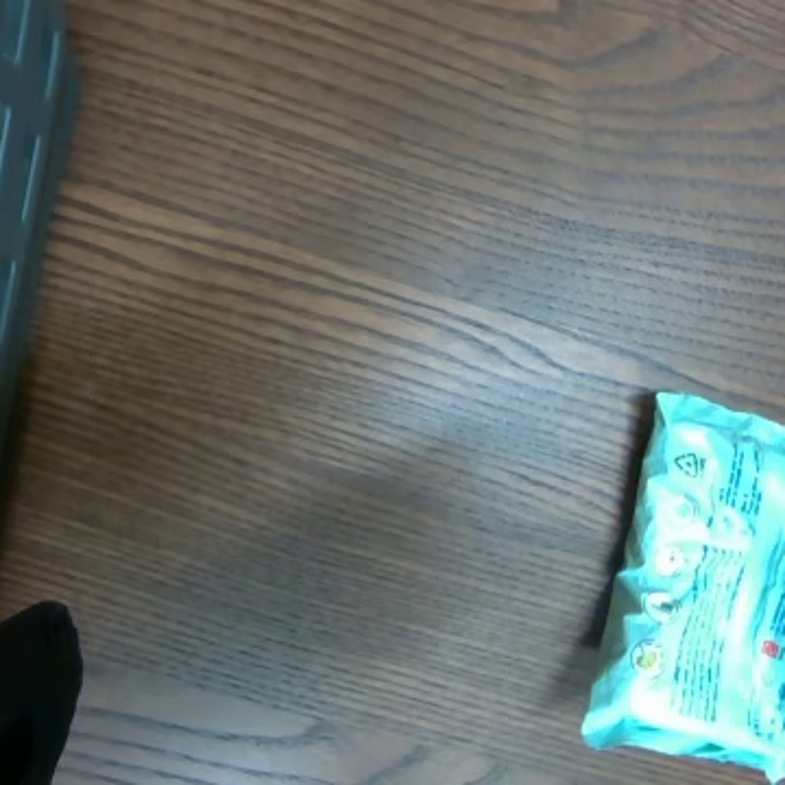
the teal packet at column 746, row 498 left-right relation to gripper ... right
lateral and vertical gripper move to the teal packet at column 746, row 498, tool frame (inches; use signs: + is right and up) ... 4.3, -2.8
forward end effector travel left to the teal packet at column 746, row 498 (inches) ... 5.5
